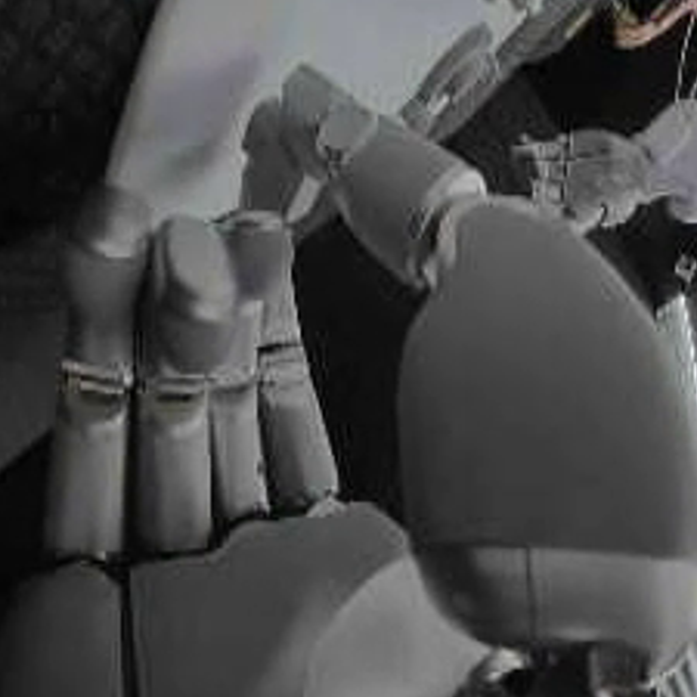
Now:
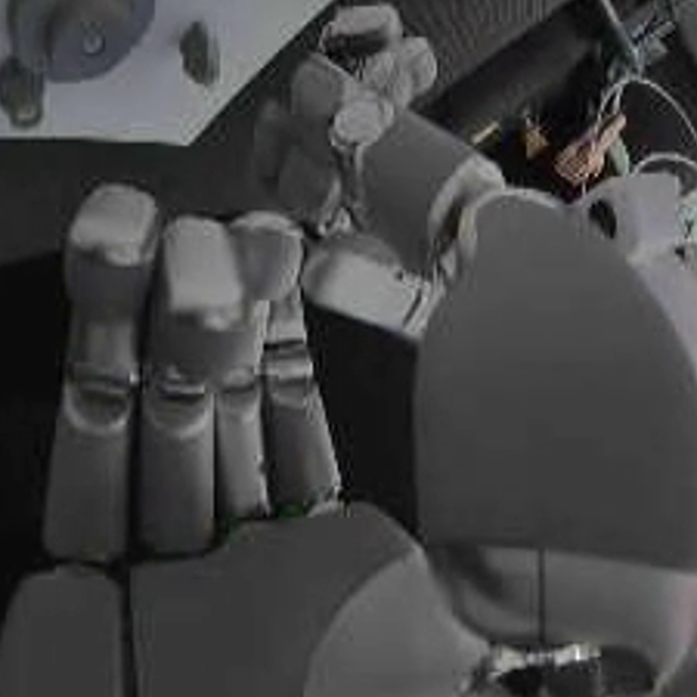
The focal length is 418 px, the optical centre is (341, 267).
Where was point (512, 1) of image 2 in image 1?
out of view
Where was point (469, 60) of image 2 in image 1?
out of view
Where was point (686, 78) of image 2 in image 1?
out of view
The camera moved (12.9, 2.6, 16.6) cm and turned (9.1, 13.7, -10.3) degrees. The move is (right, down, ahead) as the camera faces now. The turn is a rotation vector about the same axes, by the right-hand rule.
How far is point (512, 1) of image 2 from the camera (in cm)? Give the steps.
Match in image 1: out of view, so can't triangulate
Depth by eye ≈ 41.1 cm
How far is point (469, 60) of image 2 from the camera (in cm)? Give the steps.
Match in image 1: out of view, so can't triangulate
Depth by eye ≈ 52.8 cm
